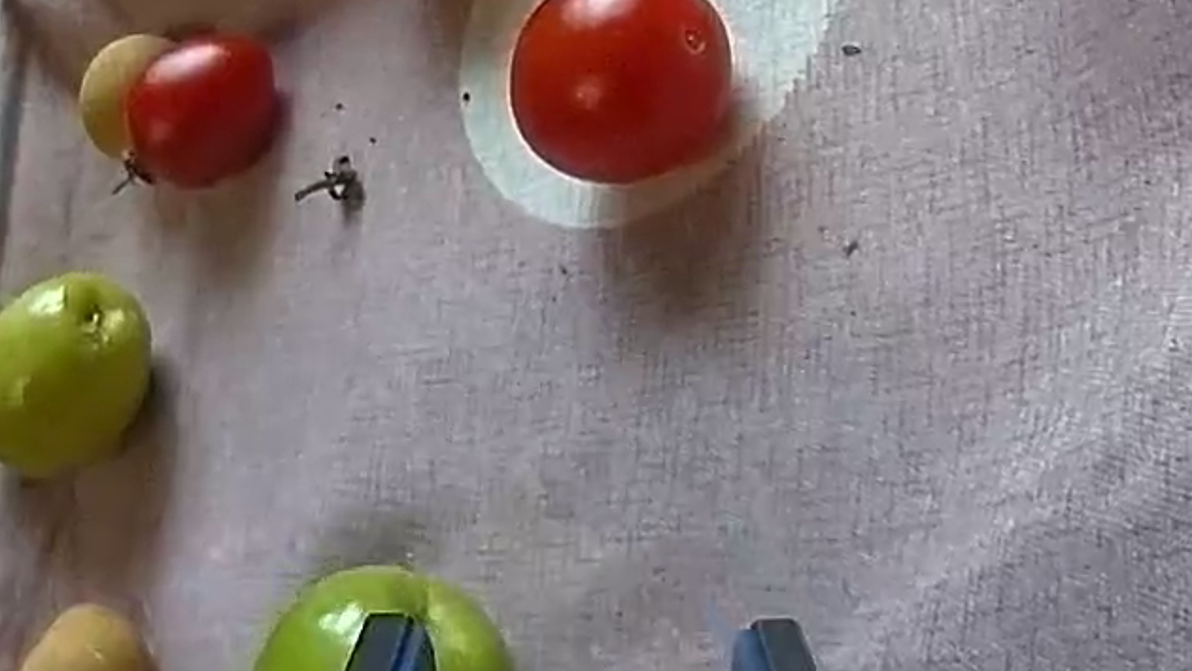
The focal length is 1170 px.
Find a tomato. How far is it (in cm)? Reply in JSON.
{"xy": [620, 67], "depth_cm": 13.5}
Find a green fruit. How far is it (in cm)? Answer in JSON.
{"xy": [63, 365], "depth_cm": 19.9}
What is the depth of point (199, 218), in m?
0.222
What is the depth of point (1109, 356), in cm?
10.6
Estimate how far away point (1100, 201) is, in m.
0.110
